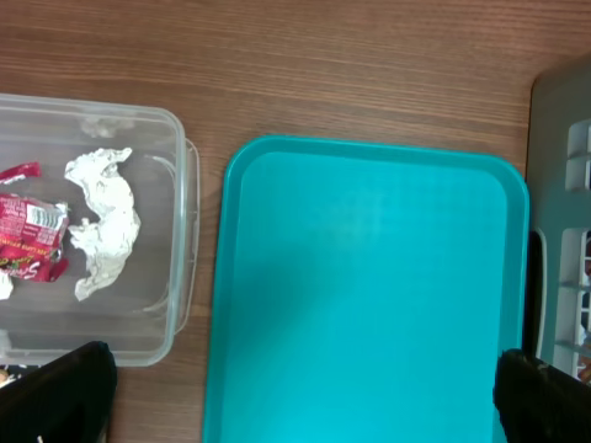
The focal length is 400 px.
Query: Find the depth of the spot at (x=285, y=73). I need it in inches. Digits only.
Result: 15.8
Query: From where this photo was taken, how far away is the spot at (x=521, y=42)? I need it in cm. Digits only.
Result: 41.6
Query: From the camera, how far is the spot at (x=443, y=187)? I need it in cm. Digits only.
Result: 40.3
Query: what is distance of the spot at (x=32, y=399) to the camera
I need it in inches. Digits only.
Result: 2.7
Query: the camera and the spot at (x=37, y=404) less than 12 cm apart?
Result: yes
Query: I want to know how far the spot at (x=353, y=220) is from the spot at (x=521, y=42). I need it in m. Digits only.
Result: 0.265
